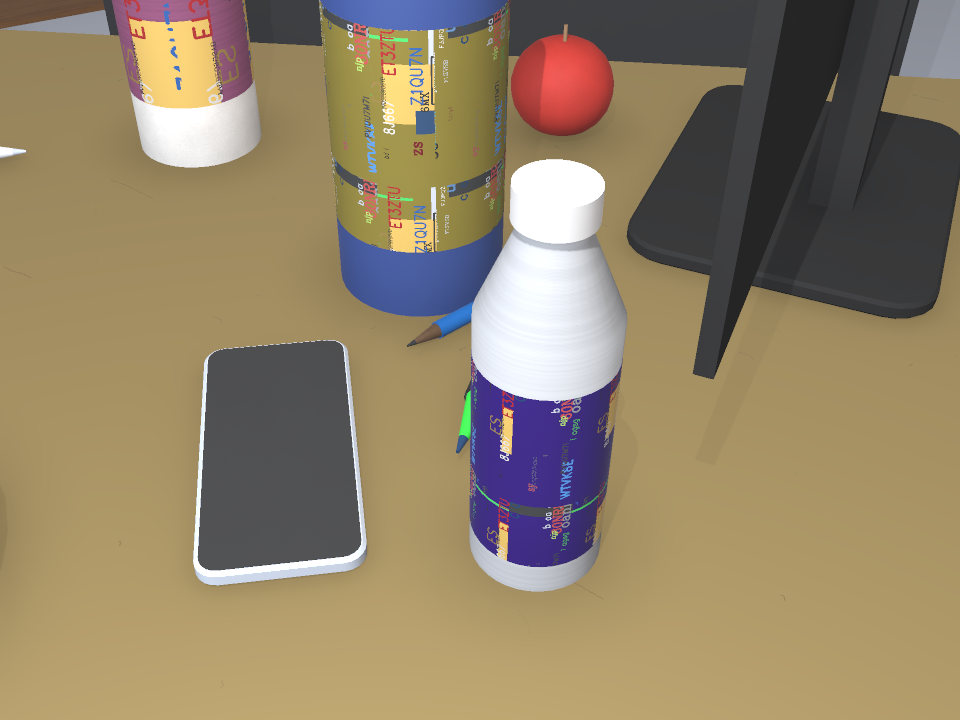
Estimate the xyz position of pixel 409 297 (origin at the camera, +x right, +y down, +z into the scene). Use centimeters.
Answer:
(-3.6, -3.2, 57.2)

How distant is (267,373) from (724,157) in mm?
326

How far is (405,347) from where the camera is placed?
56.0 cm

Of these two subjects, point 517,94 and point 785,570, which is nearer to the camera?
point 785,570

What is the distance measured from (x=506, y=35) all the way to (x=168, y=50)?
0.232 metres

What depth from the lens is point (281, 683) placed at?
41.0 cm

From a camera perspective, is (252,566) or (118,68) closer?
(252,566)

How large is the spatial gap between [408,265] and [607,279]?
0.204 m

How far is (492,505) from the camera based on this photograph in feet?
1.386

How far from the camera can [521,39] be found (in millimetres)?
1156

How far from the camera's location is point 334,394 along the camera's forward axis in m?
0.520

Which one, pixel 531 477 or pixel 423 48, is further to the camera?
pixel 423 48

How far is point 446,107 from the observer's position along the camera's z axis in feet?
1.663

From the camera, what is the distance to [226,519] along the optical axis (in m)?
0.460

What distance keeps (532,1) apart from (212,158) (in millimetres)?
543

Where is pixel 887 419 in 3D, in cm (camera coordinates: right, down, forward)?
(19.1, 2.8, 52.4)

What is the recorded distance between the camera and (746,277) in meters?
0.431
